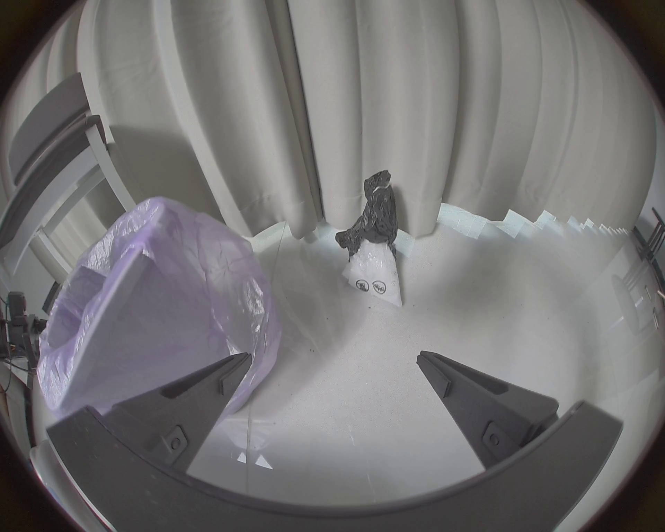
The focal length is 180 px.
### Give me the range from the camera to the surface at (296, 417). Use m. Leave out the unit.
0.20

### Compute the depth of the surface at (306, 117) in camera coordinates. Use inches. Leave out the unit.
10

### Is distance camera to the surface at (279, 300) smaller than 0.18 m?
No.

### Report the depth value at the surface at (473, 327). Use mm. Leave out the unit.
244

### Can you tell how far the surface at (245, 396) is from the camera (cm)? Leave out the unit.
21

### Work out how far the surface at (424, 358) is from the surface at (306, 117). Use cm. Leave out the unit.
36

